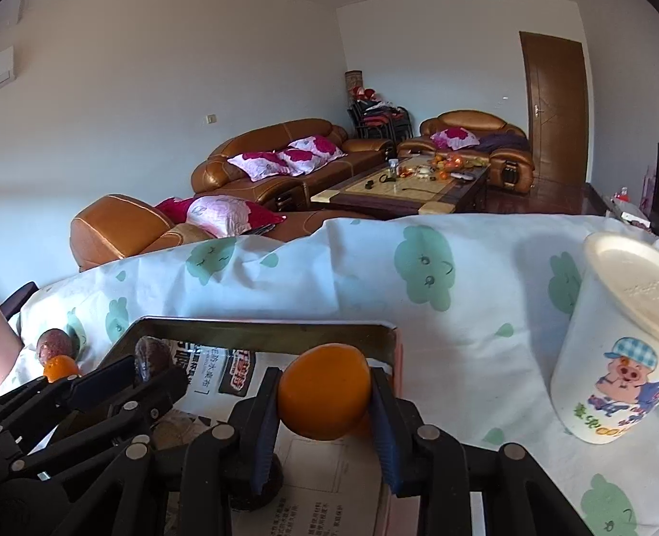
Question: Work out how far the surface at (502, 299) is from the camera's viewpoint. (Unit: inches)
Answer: ~7.3 inches

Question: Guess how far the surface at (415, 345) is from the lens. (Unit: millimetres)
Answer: ~191 millimetres

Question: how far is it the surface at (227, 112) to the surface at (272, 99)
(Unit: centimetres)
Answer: ~65.1 centimetres

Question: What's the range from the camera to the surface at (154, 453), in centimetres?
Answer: ~6.1 centimetres

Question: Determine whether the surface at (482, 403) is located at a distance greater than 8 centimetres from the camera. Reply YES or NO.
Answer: YES

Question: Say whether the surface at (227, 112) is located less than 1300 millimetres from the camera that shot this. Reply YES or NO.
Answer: NO

